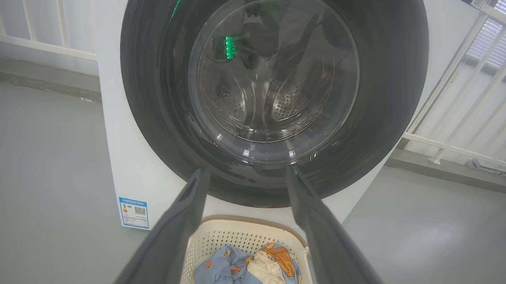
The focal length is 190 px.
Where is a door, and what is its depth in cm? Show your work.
Location: (395, 98)
Opposite edges: (129, 103), (417, 103)
Size in pixels = 417 - 129 = 288 px
True size ≈ 45.9 cm
Depth = focal length * true size / size in pixels = 190 * 45.9 / 288 = 30.3 cm
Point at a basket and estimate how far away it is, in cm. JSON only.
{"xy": [237, 232], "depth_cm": 49.0}
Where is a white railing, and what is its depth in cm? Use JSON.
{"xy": [454, 146], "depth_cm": 121.3}
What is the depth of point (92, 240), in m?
0.470
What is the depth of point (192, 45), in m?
0.302
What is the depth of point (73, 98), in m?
1.035
